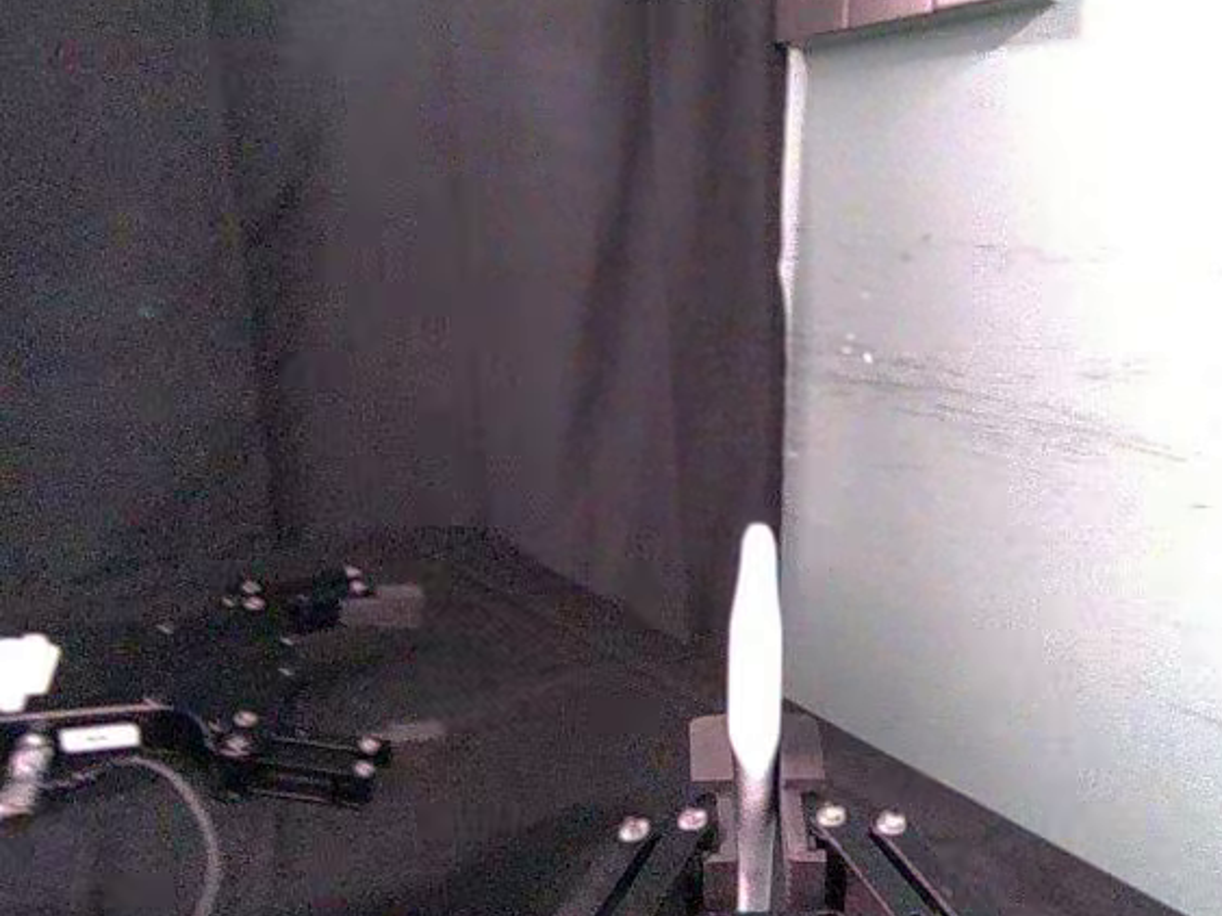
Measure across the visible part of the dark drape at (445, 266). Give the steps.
True span ≈ 47.2 cm
Endpoints: (250, 266), (773, 266)
Span in pixels = 773 - 250 = 523 px
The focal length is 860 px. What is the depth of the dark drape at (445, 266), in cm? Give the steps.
Distance from the camera = focal length * true span / span in pixels = 860 * 47.2 / 523 = 77.6 cm
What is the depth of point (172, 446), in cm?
69.2
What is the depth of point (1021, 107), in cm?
69.1
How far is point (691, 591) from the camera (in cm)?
92.8
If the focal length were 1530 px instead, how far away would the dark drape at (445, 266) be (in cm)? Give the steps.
Distance from the camera = focal length * true span / span in pixels = 1530 * 47.2 / 523 = 138.1 cm
